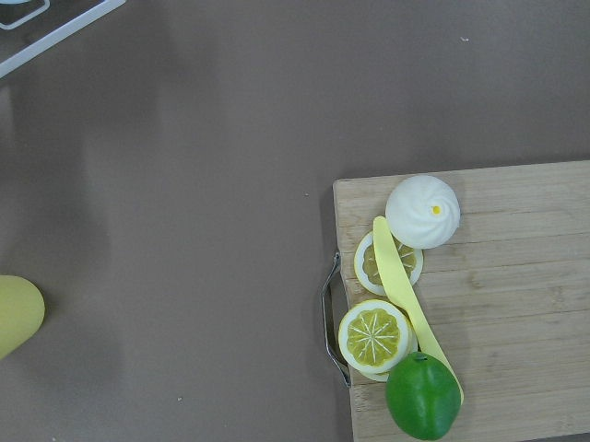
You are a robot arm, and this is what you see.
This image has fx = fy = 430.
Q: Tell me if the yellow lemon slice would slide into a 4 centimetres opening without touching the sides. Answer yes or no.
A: no
